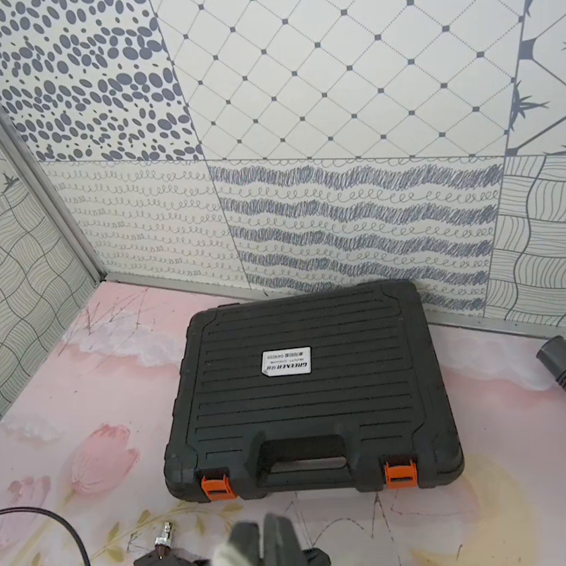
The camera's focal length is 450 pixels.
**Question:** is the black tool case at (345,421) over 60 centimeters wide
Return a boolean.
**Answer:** False

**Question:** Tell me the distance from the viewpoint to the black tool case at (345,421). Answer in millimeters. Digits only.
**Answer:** 559

